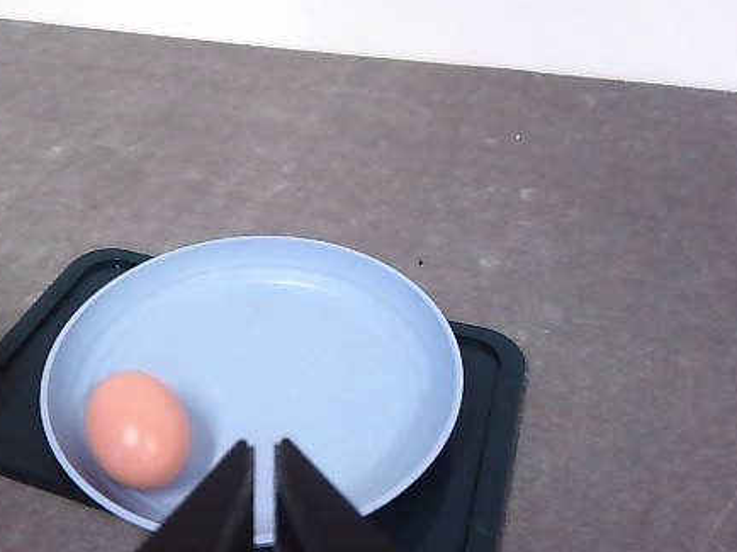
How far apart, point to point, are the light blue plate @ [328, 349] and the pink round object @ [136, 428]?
120 millimetres
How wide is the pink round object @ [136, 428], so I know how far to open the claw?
44 millimetres
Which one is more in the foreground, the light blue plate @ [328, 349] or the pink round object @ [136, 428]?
The pink round object
